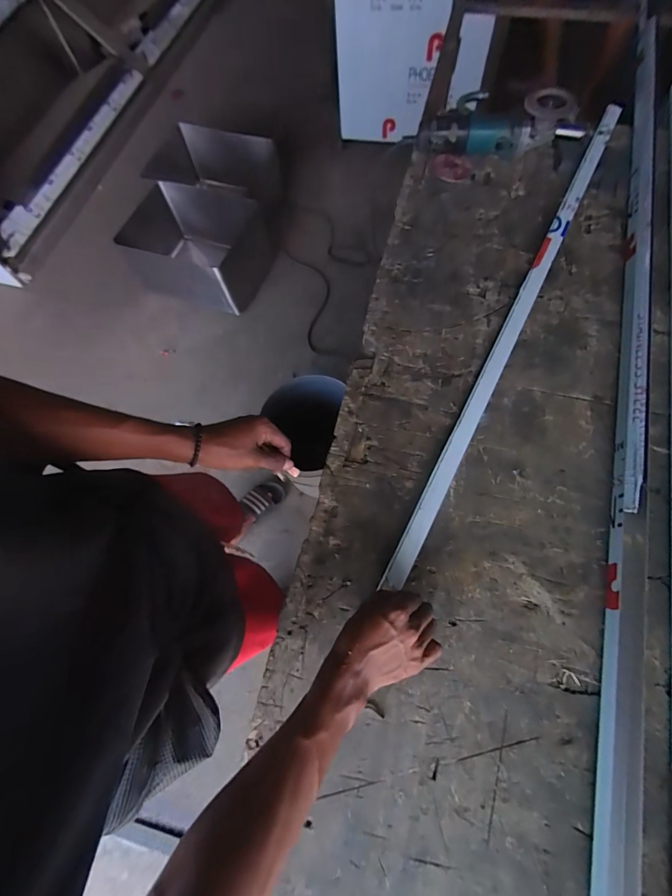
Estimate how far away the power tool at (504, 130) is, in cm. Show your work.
Edge pixels: (420, 135), (587, 127)
Actual span across the view ≈ 33.9 cm
Span in the image = √((587 - 420)² + (135 - 127)²) = 167 px
Focal length ≈ 380 px
Depth = focal length × actual span / span in the image = 380 × 33.9 / 167 = 77.1 cm
